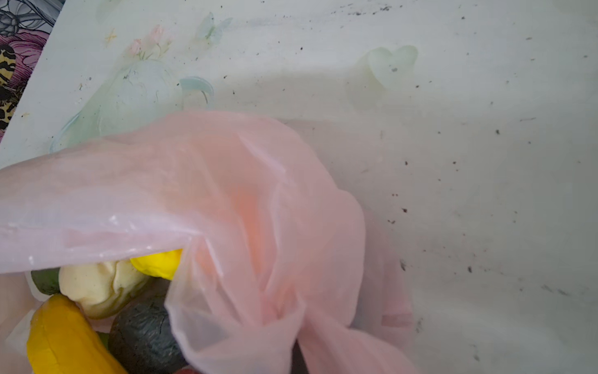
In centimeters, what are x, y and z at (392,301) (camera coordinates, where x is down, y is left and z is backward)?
(6.2, -5.3, -16.8)

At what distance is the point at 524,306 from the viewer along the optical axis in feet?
0.487

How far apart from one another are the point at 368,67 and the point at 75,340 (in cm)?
25.6

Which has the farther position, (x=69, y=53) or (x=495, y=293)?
(x=69, y=53)

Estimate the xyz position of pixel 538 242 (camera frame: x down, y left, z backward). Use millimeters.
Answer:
(26, -121, -153)

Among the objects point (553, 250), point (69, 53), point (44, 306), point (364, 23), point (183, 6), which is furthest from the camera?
point (69, 53)

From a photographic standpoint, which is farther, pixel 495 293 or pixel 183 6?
pixel 183 6

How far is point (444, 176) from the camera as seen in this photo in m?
0.175

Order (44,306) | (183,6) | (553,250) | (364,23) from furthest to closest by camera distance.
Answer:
(183,6)
(364,23)
(44,306)
(553,250)

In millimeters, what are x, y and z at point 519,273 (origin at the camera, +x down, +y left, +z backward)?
(41, -111, -152)

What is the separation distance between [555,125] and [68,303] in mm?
313

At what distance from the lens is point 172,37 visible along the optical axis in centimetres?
31.2

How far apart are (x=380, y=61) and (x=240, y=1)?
174 mm

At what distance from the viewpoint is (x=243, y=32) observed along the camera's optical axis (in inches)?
10.67

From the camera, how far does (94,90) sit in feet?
1.137

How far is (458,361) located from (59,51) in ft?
2.027

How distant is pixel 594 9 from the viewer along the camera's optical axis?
0.172 meters

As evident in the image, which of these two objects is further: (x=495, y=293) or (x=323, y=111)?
(x=323, y=111)

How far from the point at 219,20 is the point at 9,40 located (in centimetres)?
47.6

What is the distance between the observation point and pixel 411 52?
0.203m

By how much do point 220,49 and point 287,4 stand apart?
78mm

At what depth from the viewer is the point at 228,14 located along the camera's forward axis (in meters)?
0.286

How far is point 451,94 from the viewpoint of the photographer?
18.6cm
